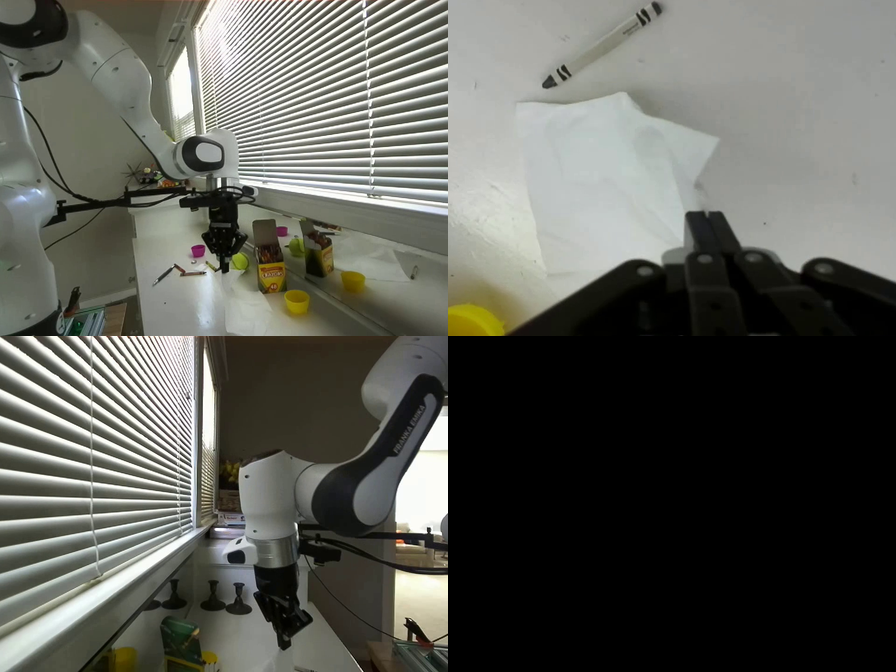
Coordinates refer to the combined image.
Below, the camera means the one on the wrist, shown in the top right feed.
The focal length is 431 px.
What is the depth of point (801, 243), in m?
0.283
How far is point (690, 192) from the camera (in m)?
0.283
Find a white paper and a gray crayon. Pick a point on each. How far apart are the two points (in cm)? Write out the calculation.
White paper: pixel (602, 186), depth: about 29.0 cm
Gray crayon: pixel (602, 45), depth: about 27.7 cm
Gap in the image plane: about 9.1 cm
Depth gap = 29.0 - 27.7 = 1.3 cm
Straight-line distance = sqrt(gap in the image plane^2 + depth gap^2) = sqrt(9.1^2 + 1.3^2) = 9.2 cm
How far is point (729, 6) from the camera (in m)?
0.267
